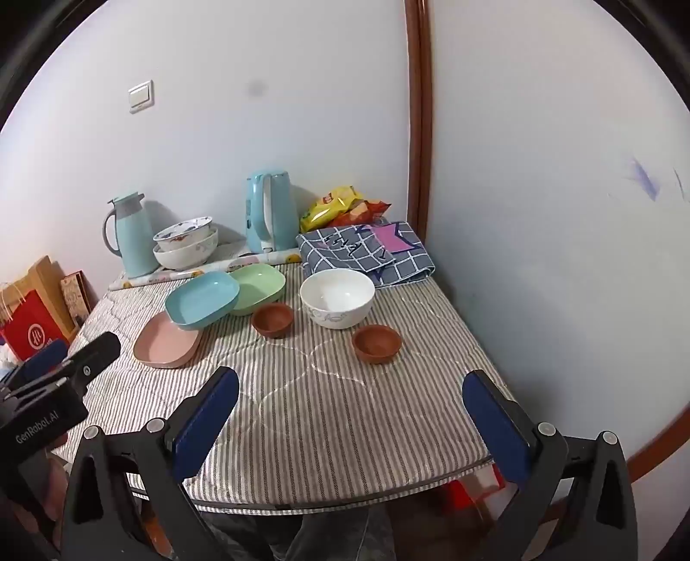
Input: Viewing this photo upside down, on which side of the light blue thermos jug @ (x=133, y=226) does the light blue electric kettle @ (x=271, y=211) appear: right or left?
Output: Left
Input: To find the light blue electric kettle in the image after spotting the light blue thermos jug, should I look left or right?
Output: Right
